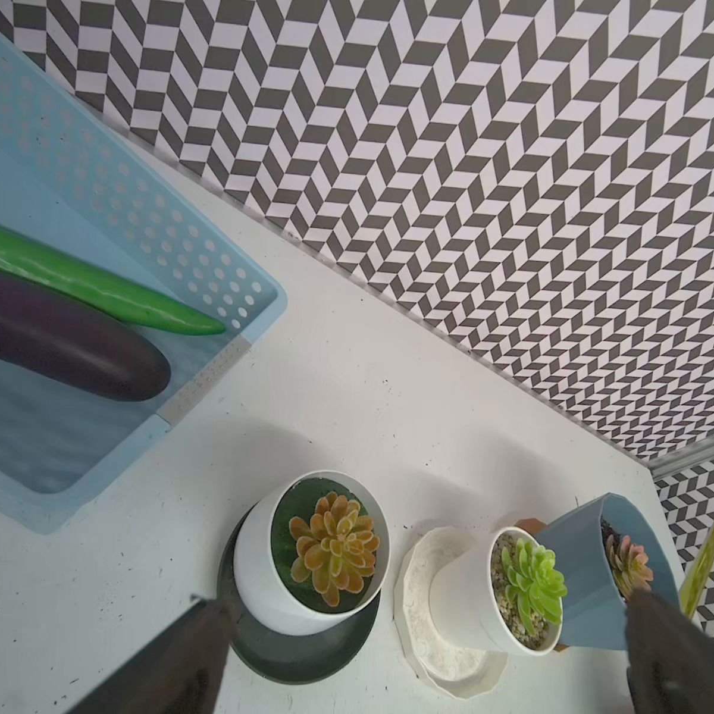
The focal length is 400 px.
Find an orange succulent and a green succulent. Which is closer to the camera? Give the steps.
Orange succulent: pixel (338, 541), depth: about 26.4 cm
Green succulent: pixel (537, 588), depth: about 32.9 cm
Compare the depths: 26.4 < 32.9
Answer: orange succulent
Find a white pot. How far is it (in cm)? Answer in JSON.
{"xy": [462, 598], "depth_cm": 33.8}
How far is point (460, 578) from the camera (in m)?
0.347
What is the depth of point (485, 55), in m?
0.379
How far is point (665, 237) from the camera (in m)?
0.518
